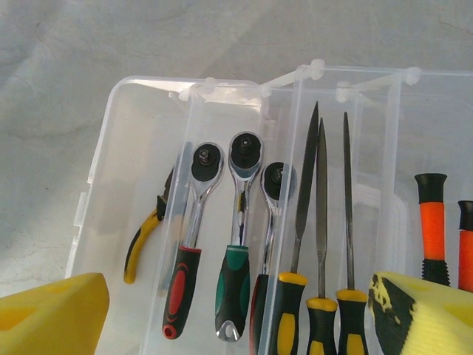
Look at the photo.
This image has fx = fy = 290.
Looking through the camera, the case near (96, 170) is about 26.9 centimetres away.
From the hand's current position, the case near (96, 170) is to the left.
